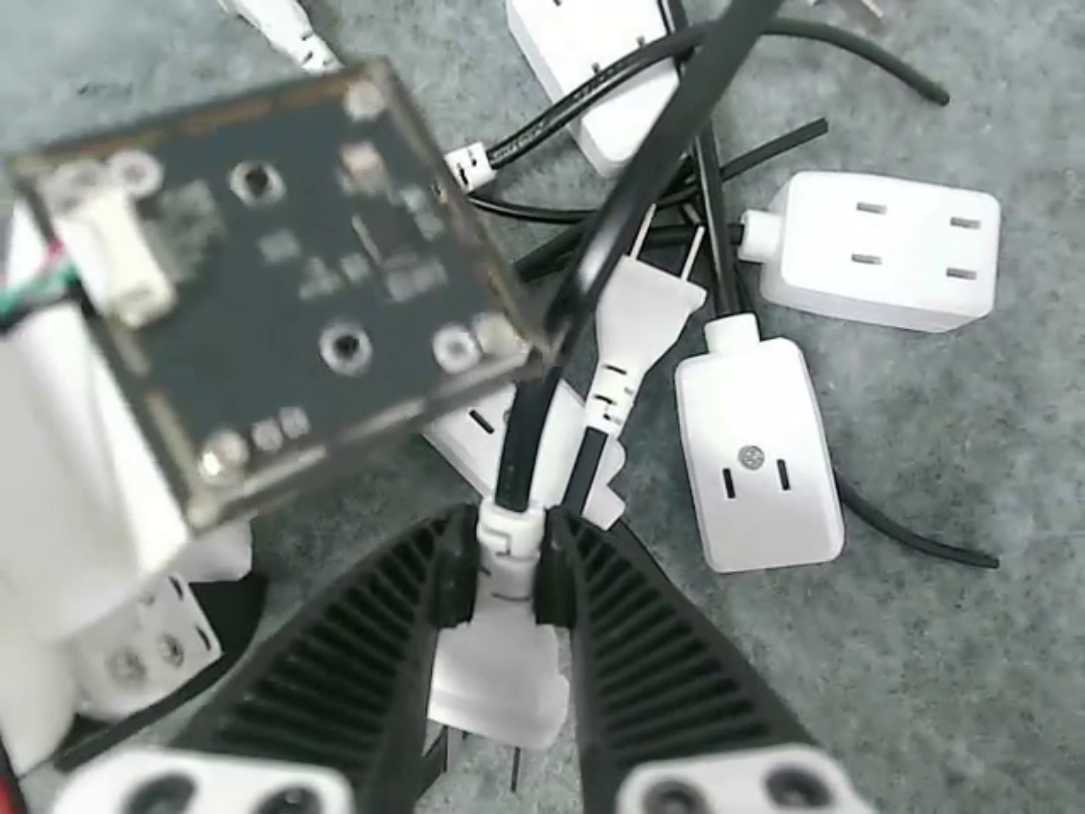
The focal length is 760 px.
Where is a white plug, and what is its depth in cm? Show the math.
Pixel: (894, 253)
Endpoints: (746, 230), (996, 268)
Span in the image = √((996 − 746)² + (268 − 230)²) = 253 px
Real span ≈ 5.6 cm
Distance = focal length × real span ÷ span in the image = 760 × 5.6 ÷ 253 = 16.8 cm
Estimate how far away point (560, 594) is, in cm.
11.7
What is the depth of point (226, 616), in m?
0.160
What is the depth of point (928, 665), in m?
0.190
